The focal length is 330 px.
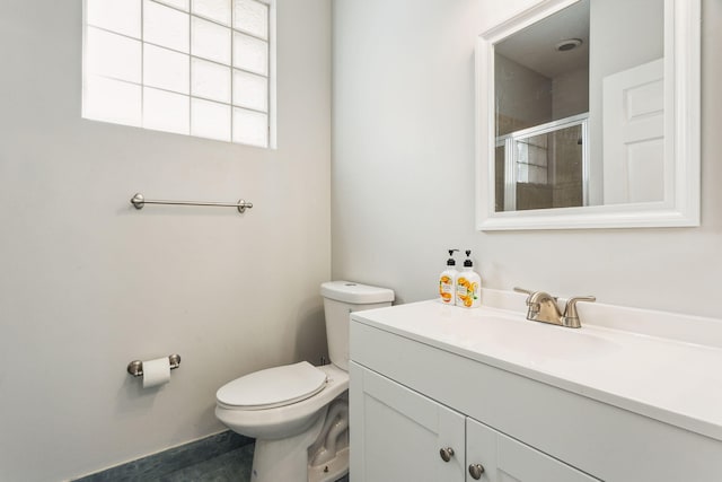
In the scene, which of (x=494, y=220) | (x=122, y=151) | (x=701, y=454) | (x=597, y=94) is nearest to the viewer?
(x=701, y=454)

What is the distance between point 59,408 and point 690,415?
1.88 m

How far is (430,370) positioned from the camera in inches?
33.1

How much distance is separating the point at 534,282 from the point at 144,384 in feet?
5.12

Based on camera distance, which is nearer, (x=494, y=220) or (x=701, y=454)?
(x=701, y=454)

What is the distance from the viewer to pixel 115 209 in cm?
141

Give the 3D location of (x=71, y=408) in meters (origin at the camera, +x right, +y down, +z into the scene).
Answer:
(-1.15, 0.66, 1.33)

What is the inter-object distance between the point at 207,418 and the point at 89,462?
444 millimetres

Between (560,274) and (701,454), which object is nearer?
(701,454)

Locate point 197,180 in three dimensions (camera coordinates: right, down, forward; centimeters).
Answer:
(-78, -29, 160)

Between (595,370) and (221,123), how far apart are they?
1847mm

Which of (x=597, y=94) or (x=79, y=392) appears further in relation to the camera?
(x=79, y=392)

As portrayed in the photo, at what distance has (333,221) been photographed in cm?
204

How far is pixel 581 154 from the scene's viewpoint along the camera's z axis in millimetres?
1001

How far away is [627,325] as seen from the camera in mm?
876

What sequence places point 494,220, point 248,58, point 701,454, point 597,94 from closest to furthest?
point 701,454, point 597,94, point 494,220, point 248,58

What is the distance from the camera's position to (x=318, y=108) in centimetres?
202

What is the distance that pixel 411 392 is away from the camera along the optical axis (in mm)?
890

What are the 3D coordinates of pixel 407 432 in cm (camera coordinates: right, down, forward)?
(13, 52, 90)

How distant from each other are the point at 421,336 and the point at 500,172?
0.69 m

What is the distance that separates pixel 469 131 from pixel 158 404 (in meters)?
1.77

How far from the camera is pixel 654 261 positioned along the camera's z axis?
0.84 metres

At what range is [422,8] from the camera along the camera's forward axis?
1.46 metres
